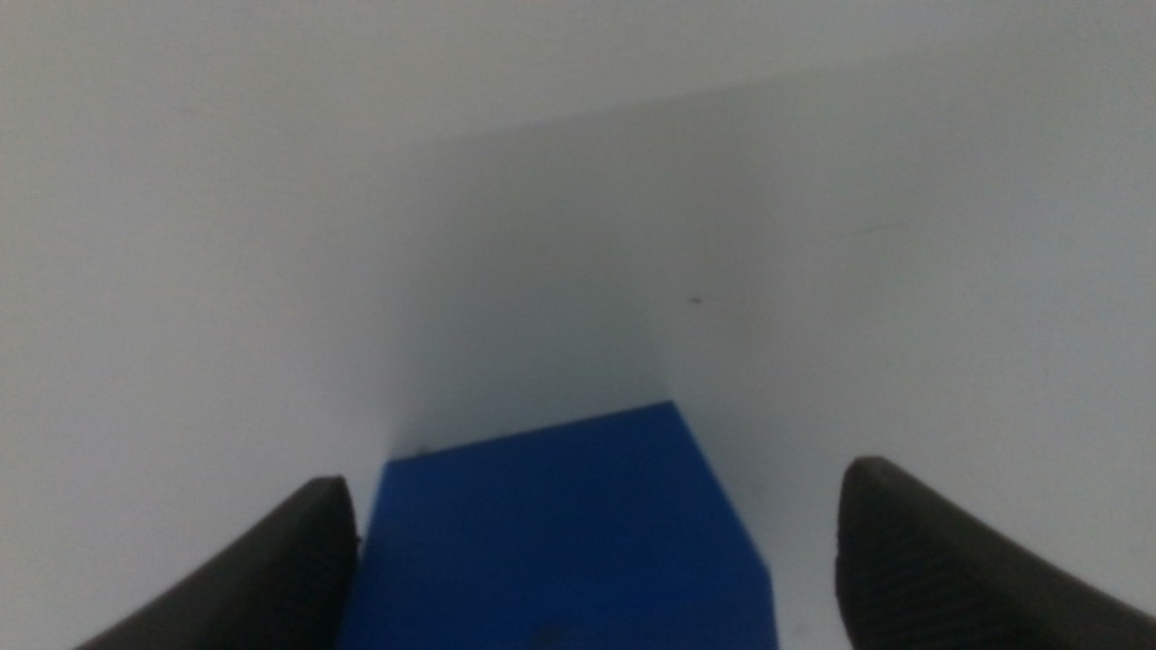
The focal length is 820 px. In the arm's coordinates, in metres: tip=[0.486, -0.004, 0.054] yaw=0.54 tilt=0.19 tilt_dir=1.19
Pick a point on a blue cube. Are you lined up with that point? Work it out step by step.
Blue cube: pixel (550, 531)
Going straight down, the gripper lands at: (605, 537)
Gap right in the picture ≈ -0.008 m
Gap up in the picture ≈ 0.000 m
Picture right, in the arm's axes = (cos(yaw), sin(yaw)) = (cos(0.54), sin(0.54)) = (0.858, 0.514)
Picture up, in the arm's axes = (-sin(yaw), cos(yaw)) = (-0.514, 0.858)
Move = gap right × picture right + gap up × picture up = -0.008 × (0.858, 0.514) + 0.000 × (-0.514, 0.858) = (-0.007, -0.004) m
New position = tip + move = (0.486, -0.004) + (-0.007, -0.004) = (0.479, -0.008) m
Distance to move = √((-0.007)² + (-0.004)²) = 0.008 m
Lined up (within 0.02 m)? 0.008 < 0.02, so yes
